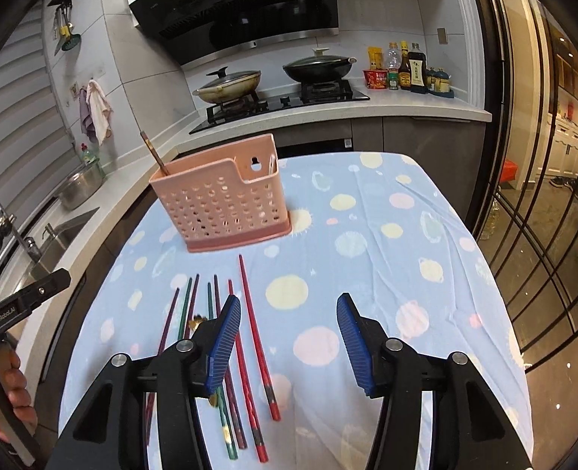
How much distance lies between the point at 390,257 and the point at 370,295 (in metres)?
0.068

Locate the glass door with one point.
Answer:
(531, 178)

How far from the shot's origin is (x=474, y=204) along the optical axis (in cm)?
92.0

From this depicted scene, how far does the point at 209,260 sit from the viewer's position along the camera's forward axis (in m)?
0.355

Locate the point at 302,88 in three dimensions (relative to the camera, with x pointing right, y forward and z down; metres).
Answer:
(0.061, 0.924, -0.678)

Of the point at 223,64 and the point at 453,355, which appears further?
the point at 223,64

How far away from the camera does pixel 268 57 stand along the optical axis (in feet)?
3.322

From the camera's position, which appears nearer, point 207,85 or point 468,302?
point 468,302

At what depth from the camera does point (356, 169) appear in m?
0.469

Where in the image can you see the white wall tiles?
(151,58)

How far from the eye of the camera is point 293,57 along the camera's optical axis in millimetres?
1010

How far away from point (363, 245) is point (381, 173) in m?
0.214

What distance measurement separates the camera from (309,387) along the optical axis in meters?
0.194

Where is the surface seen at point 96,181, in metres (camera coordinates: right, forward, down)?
(-0.803, 0.709, -0.231)

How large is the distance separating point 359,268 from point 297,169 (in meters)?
0.286

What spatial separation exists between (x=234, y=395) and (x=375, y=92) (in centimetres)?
117.2

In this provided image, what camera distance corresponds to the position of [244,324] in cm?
26.1

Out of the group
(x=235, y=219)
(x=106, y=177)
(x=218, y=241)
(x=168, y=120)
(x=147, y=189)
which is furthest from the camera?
(x=168, y=120)

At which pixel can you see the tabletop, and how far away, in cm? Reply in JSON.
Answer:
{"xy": [418, 253], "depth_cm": 28.6}

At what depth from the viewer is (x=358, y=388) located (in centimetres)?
18.3
